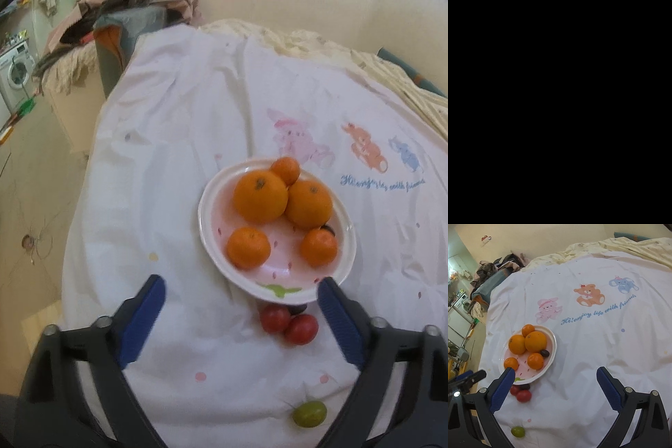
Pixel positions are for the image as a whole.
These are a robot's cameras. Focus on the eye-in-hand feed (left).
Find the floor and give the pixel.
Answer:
(25,206)

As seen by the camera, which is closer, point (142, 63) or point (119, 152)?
point (119, 152)

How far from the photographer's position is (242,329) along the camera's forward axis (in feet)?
0.628

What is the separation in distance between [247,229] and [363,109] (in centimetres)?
54.8

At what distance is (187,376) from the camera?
6.20 inches

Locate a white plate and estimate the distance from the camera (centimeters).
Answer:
[212,237], 22.3 centimeters

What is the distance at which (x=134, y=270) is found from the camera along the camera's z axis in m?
0.195

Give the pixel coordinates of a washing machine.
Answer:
(15, 70)

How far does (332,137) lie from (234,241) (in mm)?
310

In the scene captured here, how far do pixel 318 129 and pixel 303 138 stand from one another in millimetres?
62

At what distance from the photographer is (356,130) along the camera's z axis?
1.254 feet

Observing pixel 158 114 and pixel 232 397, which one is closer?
pixel 232 397

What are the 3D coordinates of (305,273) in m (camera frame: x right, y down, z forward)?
(0.094, 0.058, 0.230)

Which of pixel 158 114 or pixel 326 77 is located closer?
pixel 158 114

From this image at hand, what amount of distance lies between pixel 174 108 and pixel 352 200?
33.4 centimetres

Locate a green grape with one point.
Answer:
(309,414)

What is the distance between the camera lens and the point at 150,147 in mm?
261

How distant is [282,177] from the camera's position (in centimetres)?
25.4

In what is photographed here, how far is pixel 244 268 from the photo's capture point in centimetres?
22.0

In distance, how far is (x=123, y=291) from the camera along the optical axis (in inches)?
7.23

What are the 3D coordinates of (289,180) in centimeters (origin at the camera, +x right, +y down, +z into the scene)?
(8.1, -5.4, 25.4)
